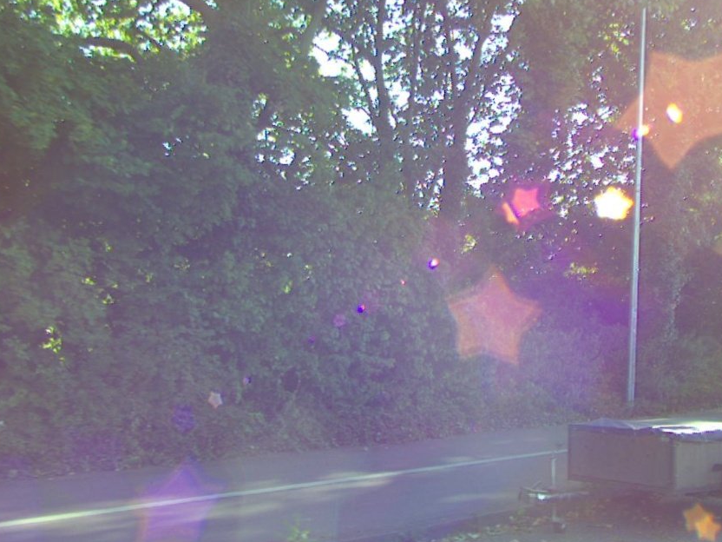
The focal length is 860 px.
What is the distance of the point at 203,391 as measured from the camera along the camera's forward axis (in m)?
9.55

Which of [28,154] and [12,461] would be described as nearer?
[12,461]

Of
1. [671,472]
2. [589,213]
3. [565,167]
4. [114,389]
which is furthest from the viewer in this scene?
[565,167]

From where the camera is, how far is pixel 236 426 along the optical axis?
976 cm

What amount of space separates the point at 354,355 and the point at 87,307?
3840mm

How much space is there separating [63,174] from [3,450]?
3.23 metres

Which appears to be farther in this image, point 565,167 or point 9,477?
point 565,167

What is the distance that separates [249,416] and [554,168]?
78.0 ft

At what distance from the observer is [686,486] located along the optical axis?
739 centimetres

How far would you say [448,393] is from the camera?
13140mm

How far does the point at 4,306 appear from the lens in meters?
9.02

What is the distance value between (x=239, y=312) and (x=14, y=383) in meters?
2.80

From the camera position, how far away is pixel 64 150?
903 cm

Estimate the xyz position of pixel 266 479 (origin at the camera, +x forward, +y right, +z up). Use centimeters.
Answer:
(823, -93, -195)

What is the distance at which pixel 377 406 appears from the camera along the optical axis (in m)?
11.8

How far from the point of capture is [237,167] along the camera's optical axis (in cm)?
971

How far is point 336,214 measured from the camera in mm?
11807

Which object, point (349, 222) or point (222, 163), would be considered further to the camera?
point (349, 222)

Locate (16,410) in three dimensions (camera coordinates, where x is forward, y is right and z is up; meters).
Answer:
(8.38, -3.50, -1.35)

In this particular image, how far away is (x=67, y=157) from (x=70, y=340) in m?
1.88

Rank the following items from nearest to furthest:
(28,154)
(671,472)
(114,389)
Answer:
(671,472) < (114,389) < (28,154)

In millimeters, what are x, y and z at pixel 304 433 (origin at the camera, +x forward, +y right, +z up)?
(10587, -714, -1944)

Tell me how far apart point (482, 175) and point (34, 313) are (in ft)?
50.0
